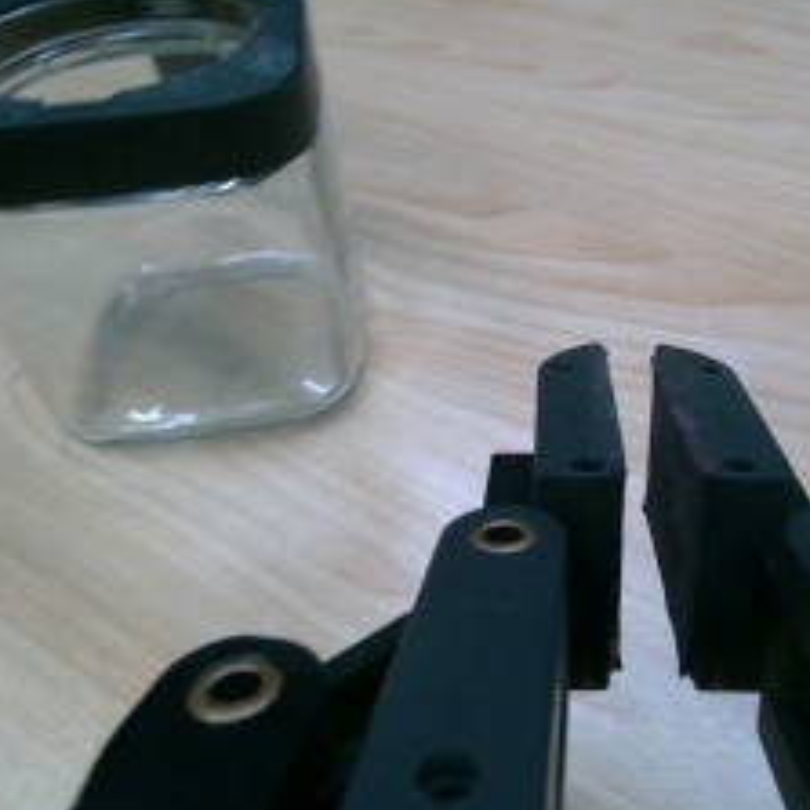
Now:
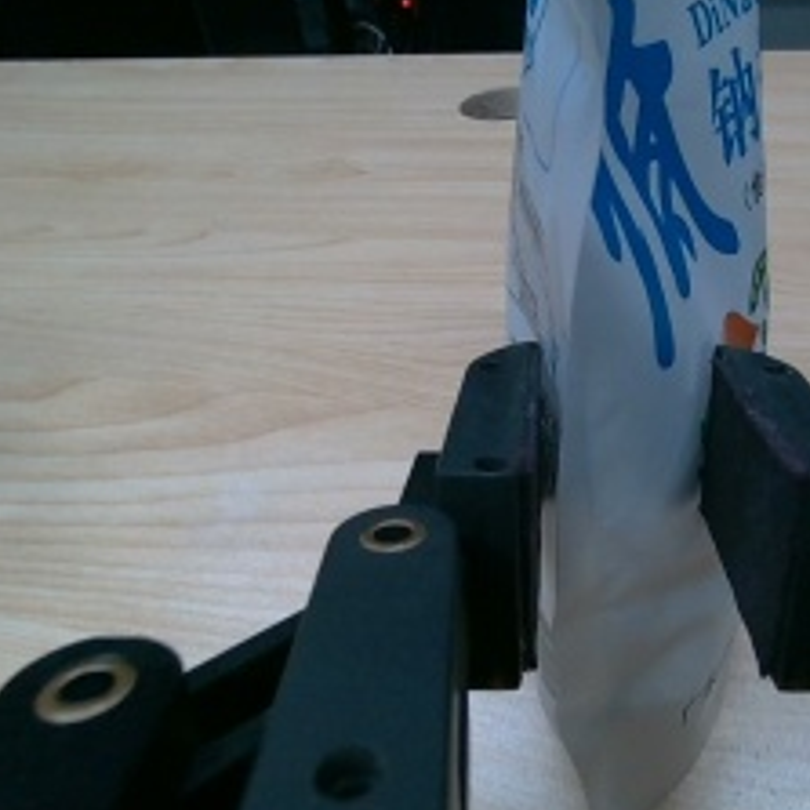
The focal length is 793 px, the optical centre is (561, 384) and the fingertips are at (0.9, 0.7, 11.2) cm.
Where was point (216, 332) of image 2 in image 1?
[648, 187]
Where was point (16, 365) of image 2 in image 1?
[450, 178]
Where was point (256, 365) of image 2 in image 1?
[702, 230]
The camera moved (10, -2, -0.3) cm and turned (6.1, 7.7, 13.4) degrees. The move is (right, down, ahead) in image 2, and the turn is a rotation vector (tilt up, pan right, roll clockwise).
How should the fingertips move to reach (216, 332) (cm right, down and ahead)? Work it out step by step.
In image 1: (648, 187)
Lens distortion: small
With the camera's turn undone = (648, 187) rotated by (-6.1, -7.7, -13.4) degrees = (504, 272)
Disparity in x = 504 - 216 = 288 px
Pixels from centre = 504 - 561 = -57 px
Depth = (focal length * move right - pixels from centre * move ahead) / disparity = (793 * 10 - (-57) * (-0.3)) / 288 = (7930 - 17.1) / 288 = 7912.9 / 288 = 27.5 cm
Right of the camera = (x - centre x) * depth / focal length = (216 - 561) * 27.5 / 793 = -12.0 cm
Down from the camera = (y - centre y) * depth / focal length = (332 - 384) * 27.5 / 793 = -1.8 cm
From the fingertips = (right, down, depth) - fingertips = (-12.0, -1.8, 27.5) - (0.9, 0.7, 11.2) = (-12.9, -2.5, 16.3) cm
If I closed now, would that point be between the fingertips? no
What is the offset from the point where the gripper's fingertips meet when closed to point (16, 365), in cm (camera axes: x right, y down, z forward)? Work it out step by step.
In image 1: (450, 178)
Lens distortion: small
With the camera's turn undone = (450, 178) rotated by (-6.1, -7.7, -13.4) degrees = (307, 304)
Disparity in x = 307 - 16 = 291 px
Pixels from centre = 307 - 561 = -254 px
Depth = (focal length * move right - pixels from centre * move ahead) / disparity = (793 * 10 - (-254) * (-0.3)) / 291 = (7930 - 76.2) / 291 = 7853.8 / 291 = 27.0 cm
Right of the camera ~ -18.8 cm
Down from the camera ~ -0.7 cm
From the fingertips = (right, down, depth) - fingertips = (-18.8, -0.7, 27.0) - (0.9, 0.7, 11.2) = (-19.7, -1.4, 15.8) cm
If I closed now, would that point be between the fingertips? no
